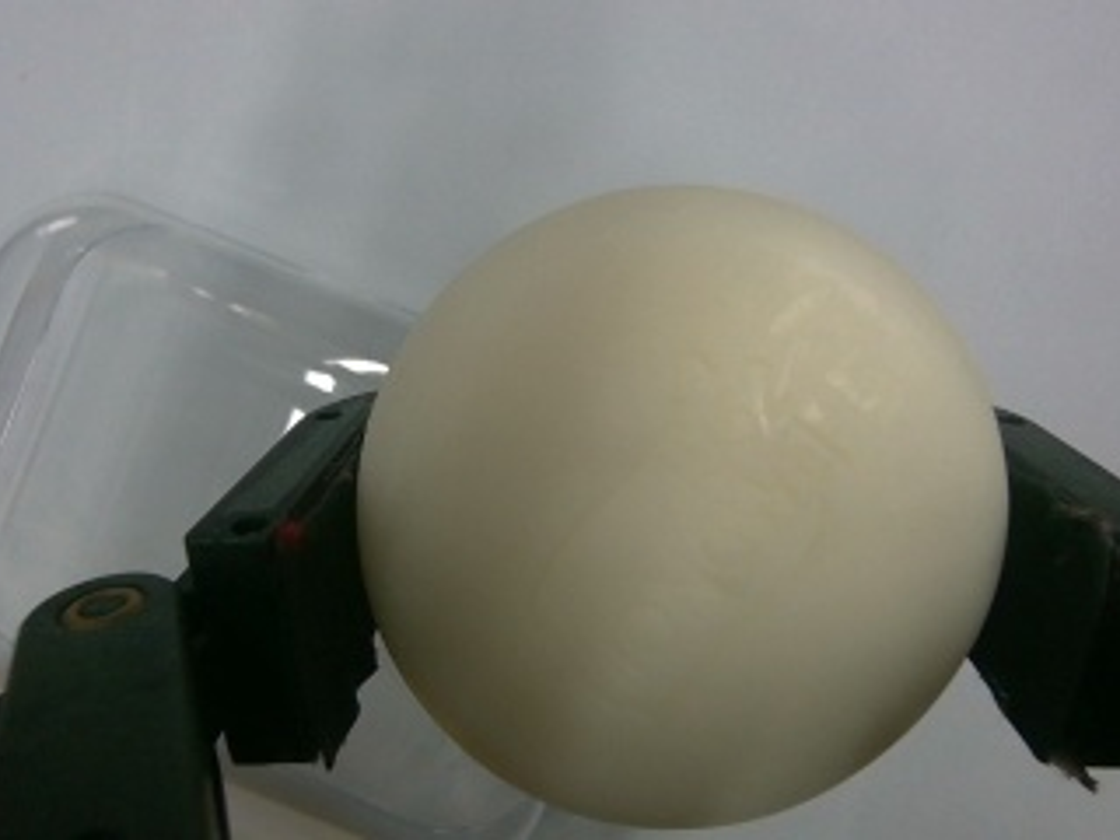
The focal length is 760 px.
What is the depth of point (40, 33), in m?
0.16
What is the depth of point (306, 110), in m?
0.16
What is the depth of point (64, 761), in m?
0.05
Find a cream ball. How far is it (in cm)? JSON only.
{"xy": [684, 463], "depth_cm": 6.7}
